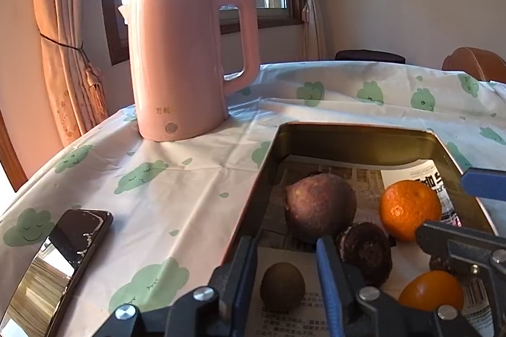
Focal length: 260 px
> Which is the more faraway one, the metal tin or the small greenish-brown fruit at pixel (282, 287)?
The metal tin.
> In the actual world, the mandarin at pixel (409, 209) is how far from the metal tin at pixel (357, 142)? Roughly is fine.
0.10 m.
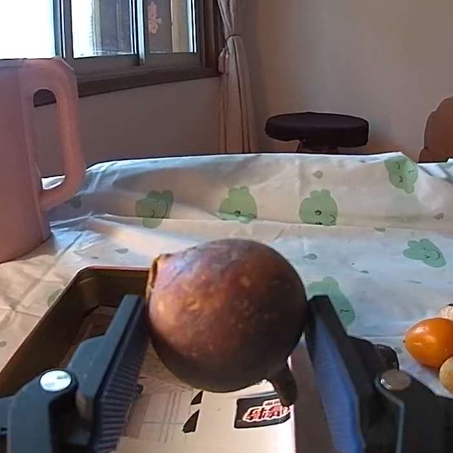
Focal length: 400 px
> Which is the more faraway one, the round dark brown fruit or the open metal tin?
The open metal tin.
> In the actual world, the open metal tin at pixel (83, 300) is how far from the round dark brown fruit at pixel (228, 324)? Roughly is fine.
0.22 m.
